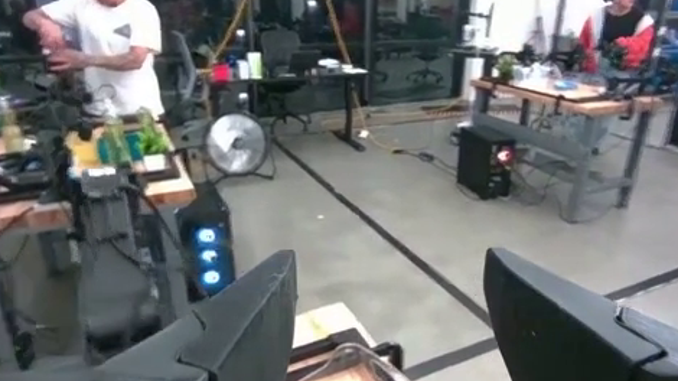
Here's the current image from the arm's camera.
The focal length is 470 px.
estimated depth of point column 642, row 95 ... 318.0cm
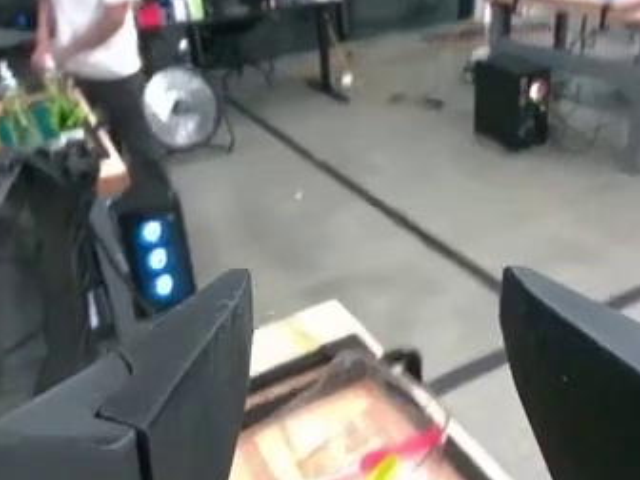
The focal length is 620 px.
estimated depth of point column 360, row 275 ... 263.9cm
